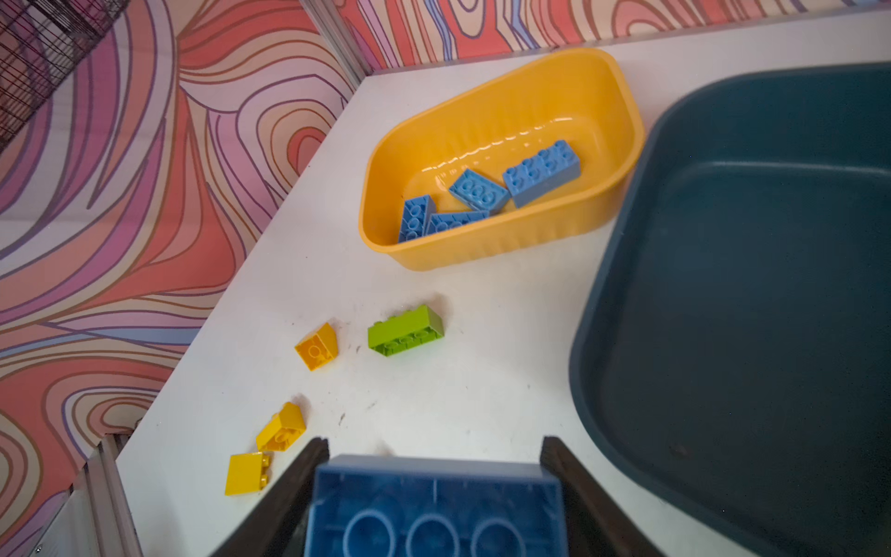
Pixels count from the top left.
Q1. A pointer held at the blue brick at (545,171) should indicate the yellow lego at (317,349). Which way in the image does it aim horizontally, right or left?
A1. left

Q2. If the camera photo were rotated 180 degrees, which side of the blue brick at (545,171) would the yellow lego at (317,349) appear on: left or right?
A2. right

